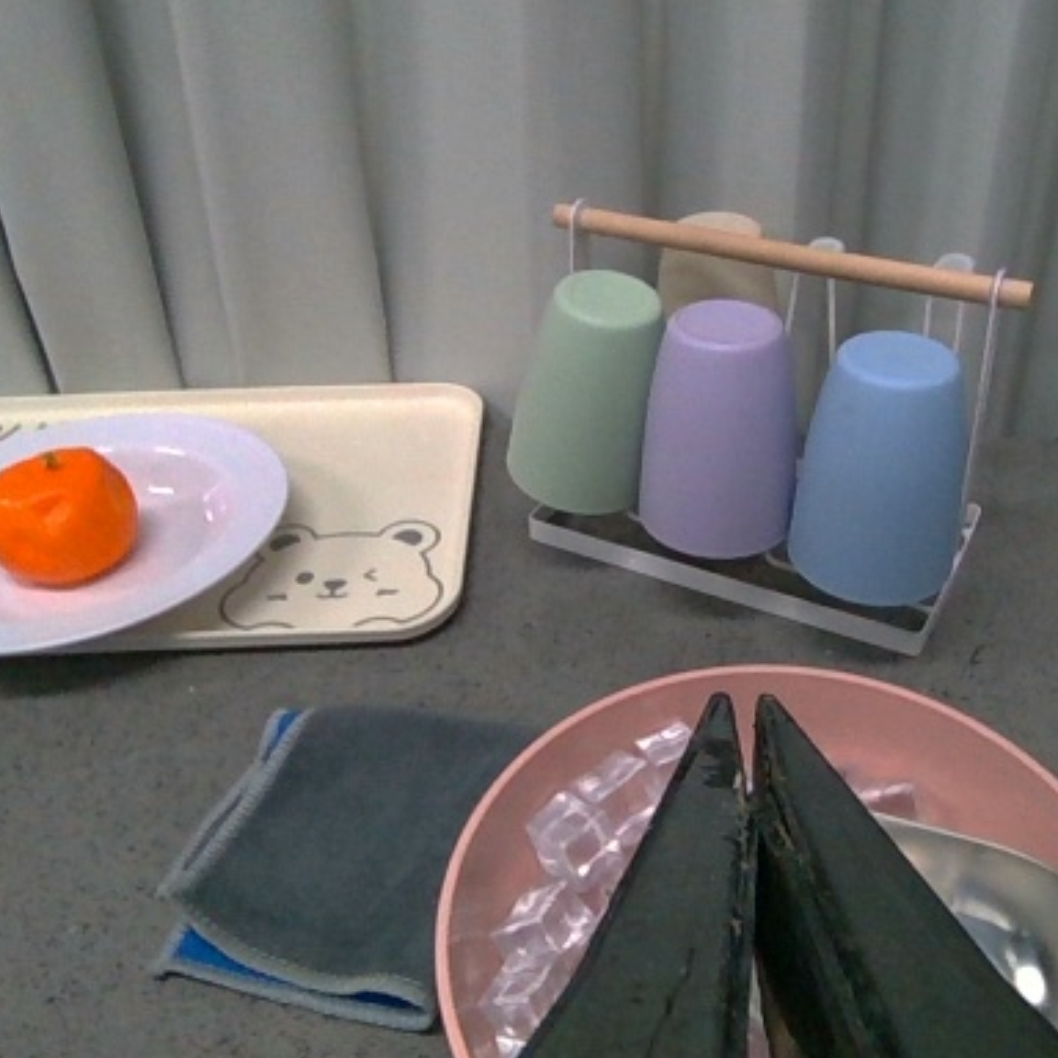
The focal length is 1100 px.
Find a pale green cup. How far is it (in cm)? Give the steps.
Location: (588, 378)
Endpoints: (566, 512), (603, 272)
Apparent span = sqrt((603 - 566)**2 + (512 - 272)**2) = 243 px
Real span ~ 12.3 cm
Depth = focal length * real span / apparent span = 1100 * 12.3 / 243 = 55.7 cm
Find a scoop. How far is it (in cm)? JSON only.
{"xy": [1037, 924], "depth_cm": 30.1}
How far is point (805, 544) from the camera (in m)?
0.508
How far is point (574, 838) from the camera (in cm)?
35.5
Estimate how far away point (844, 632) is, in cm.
56.1
